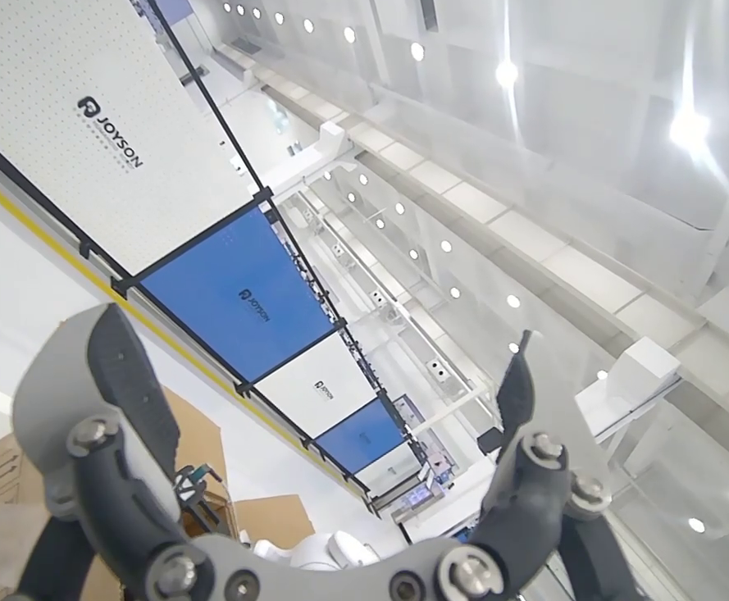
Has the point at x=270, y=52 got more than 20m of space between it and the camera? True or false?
false
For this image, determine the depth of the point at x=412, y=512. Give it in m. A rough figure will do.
6.3m
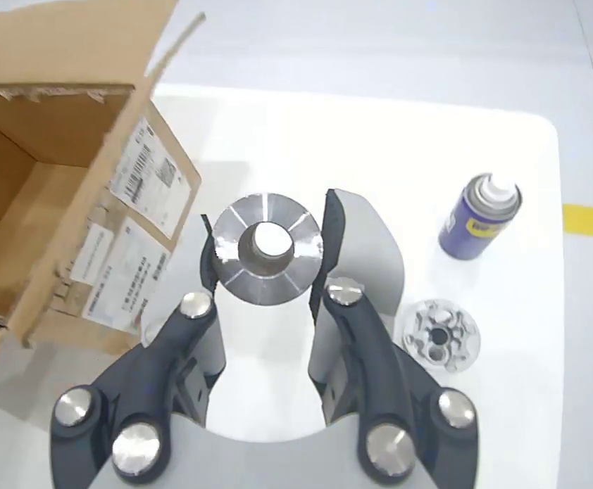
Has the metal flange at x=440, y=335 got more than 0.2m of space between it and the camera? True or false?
true
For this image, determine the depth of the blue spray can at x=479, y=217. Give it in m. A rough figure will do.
0.3m
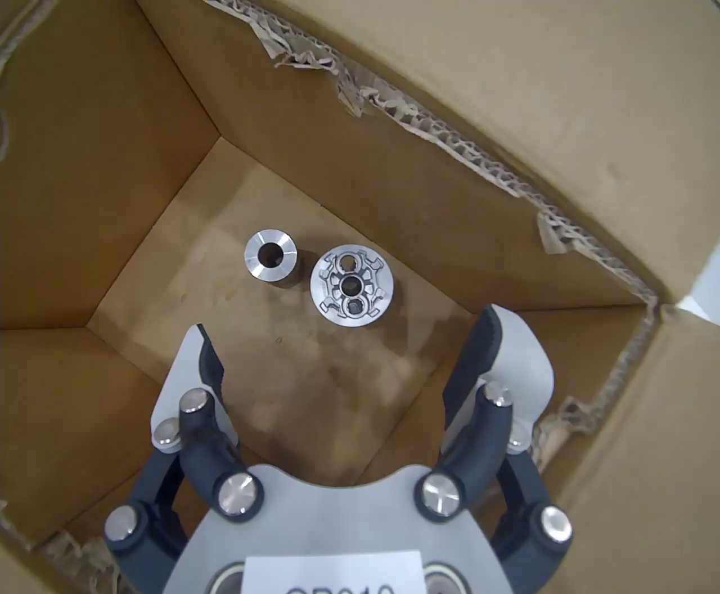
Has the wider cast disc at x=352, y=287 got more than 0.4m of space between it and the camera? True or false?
false
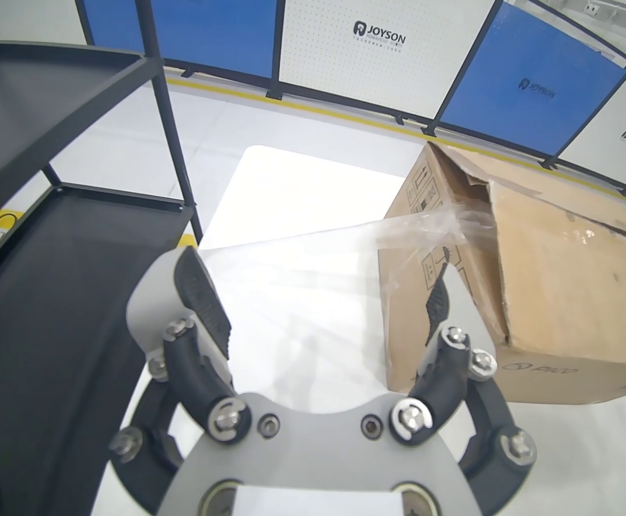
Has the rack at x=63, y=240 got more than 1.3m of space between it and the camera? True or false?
false
